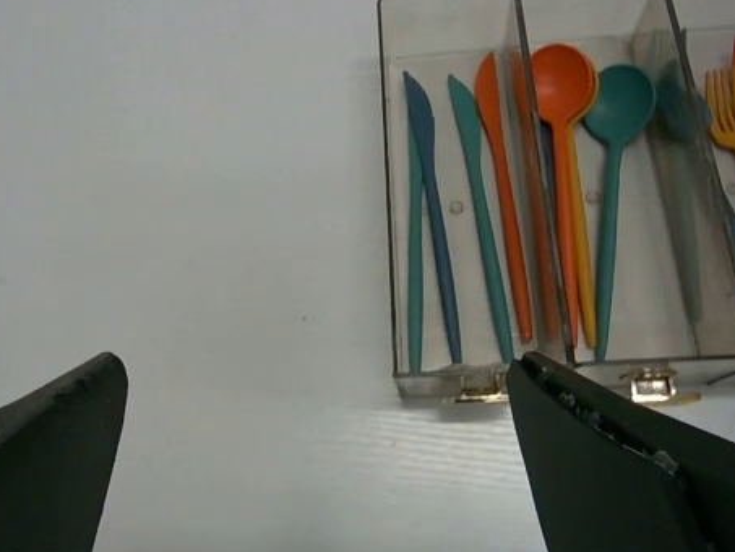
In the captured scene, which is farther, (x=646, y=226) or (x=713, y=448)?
(x=646, y=226)

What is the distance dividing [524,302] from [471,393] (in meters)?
0.071

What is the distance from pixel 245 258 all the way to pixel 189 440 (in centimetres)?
10.8

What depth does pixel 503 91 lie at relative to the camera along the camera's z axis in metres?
0.396

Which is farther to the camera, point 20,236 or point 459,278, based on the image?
point 20,236

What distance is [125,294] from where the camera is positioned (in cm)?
37.5

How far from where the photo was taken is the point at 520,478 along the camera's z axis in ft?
1.073

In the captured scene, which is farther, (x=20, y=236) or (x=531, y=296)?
(x=20, y=236)

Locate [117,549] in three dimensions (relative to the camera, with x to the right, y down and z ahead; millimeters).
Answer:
(-132, 144, 329)

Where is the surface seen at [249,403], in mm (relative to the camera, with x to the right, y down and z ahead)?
(-65, 70, 349)

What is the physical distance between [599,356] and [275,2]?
31.1 cm

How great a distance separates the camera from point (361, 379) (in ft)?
1.144

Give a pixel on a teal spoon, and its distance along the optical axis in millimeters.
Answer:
[618, 107], 372 millimeters

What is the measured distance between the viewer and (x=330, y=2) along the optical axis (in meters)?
0.430

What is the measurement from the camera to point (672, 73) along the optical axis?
34.9cm

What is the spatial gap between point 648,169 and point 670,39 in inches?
2.77

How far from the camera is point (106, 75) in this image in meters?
0.427

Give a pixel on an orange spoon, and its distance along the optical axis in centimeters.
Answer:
(560,81), 37.1 centimeters

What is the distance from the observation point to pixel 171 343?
0.363 meters
